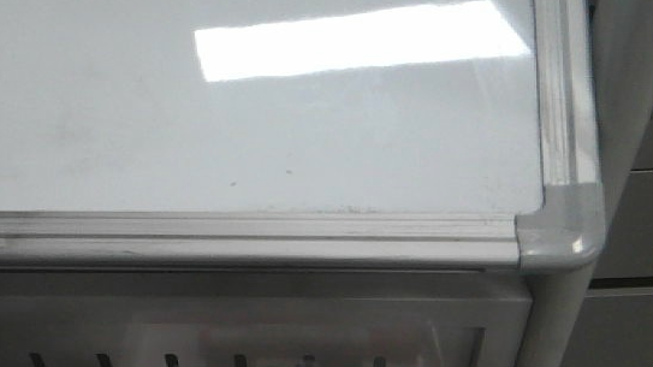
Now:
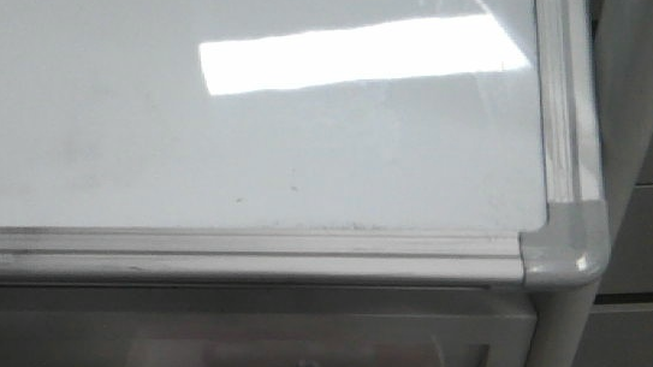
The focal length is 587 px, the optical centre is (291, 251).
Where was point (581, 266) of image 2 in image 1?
[577, 248]
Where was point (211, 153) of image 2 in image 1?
[205, 136]
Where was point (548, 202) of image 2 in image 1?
[545, 185]
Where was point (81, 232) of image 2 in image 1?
[74, 217]
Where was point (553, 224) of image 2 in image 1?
[549, 207]
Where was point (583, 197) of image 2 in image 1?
[580, 180]
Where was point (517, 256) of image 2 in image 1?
[513, 239]
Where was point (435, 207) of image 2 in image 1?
[431, 191]
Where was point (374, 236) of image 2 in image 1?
[370, 220]
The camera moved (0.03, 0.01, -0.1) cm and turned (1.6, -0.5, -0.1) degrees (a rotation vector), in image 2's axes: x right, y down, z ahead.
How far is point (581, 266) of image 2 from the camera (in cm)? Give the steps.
Same point in image 1: (577, 248)
Lens distortion: small
With the camera's turn undone = (577, 248) rotated by (-1.6, 0.5, 0.1) degrees = (583, 265)
Shift in x = 583 − 581 = 2 px, too small to triangulate
Estimated depth ≈ 21.8 cm
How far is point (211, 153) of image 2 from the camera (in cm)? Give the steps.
Same point in image 1: (205, 136)
Lens distortion: small
With the camera's turn undone = (205, 136) rotated by (-1.6, 0.5, 0.1) degrees = (211, 153)
Shift in x = 211 − 211 = 0 px, too small to triangulate
Estimated depth ≈ 23.9 cm
